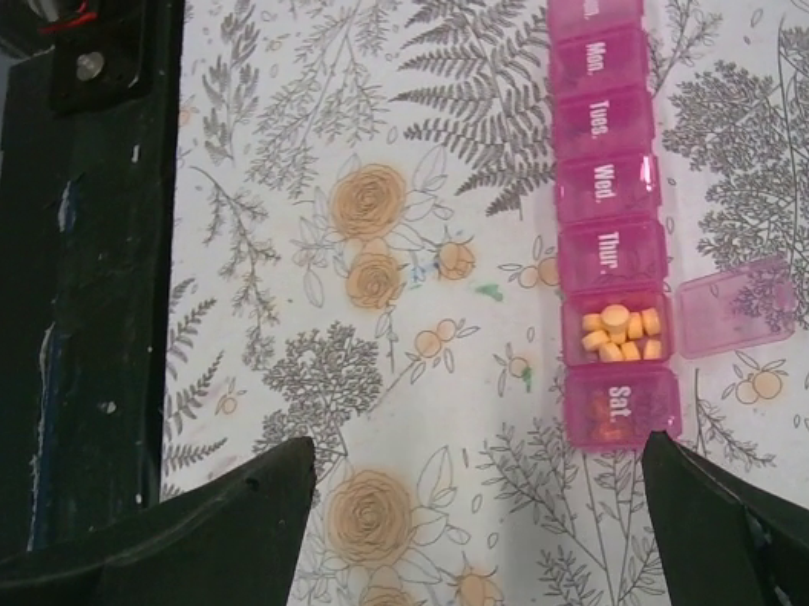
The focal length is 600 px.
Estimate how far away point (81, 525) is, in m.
0.29
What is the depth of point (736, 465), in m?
0.21
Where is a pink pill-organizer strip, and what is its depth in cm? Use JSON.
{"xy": [609, 192], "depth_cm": 22.7}
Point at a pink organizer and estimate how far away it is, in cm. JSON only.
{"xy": [612, 121], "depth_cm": 23.4}
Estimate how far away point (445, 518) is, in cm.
24.1
